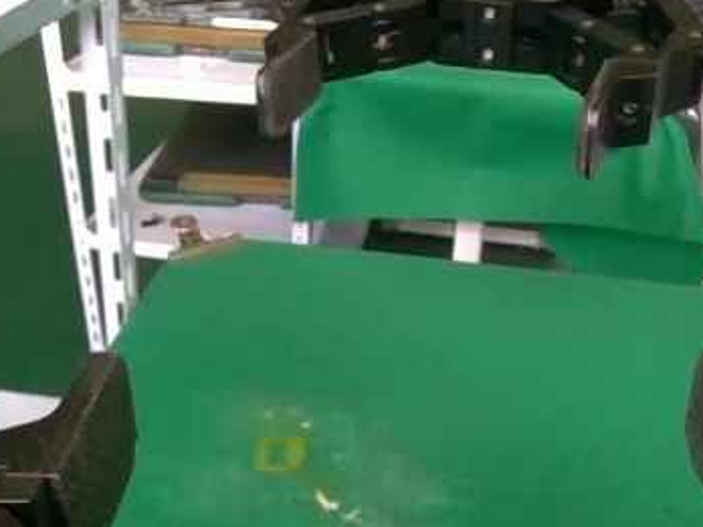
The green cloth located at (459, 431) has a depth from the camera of 62.2 centimetres.
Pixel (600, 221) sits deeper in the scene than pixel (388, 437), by 79.7 centimetres.
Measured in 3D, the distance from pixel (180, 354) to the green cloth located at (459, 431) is 22.3 centimetres.
